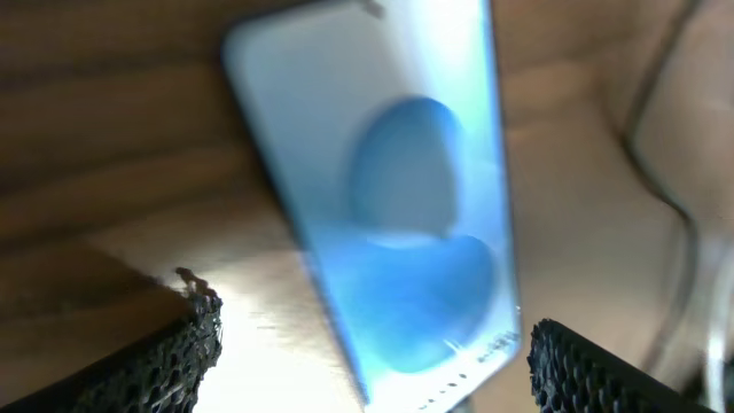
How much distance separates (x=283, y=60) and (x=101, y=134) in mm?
41

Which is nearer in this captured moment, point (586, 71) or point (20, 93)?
point (20, 93)

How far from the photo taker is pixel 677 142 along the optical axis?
21.5cm

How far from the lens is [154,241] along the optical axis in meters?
0.085

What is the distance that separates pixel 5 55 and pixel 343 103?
0.065m

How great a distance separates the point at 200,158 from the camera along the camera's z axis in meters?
0.084

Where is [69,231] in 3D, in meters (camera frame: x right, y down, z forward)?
(-0.062, 0.005, 0.076)

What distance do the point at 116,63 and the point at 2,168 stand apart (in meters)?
0.028

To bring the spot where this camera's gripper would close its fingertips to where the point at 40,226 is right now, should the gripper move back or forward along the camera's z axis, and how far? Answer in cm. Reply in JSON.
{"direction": "back", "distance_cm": 2.2}

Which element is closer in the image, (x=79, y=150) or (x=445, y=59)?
(x=79, y=150)

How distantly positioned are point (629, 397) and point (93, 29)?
0.377ft

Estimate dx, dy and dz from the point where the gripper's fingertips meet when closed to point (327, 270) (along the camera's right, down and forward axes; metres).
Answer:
(-0.012, -0.015, 0.015)

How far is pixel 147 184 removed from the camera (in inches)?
3.16

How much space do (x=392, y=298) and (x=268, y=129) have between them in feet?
0.229

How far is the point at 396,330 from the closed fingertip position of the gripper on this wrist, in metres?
0.040

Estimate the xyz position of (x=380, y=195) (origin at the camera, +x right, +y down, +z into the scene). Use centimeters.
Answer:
(0.3, -0.3, 11.1)

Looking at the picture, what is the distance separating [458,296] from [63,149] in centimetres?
12.7

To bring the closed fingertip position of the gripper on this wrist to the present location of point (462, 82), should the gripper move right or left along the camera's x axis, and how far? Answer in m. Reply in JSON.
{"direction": "right", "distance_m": 0.029}

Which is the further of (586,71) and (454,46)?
(586,71)

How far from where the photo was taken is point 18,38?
6.4 cm

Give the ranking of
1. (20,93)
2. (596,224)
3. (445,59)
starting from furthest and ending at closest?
1. (596,224)
2. (445,59)
3. (20,93)

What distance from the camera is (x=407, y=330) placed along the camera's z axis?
13.6 cm

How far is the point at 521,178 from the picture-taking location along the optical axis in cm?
14.8

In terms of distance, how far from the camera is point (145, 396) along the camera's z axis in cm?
7.4

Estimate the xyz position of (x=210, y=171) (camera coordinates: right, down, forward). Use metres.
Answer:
(-0.037, -0.008, 0.086)

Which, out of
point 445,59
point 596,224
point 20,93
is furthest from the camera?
point 596,224

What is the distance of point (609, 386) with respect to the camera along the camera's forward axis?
66mm
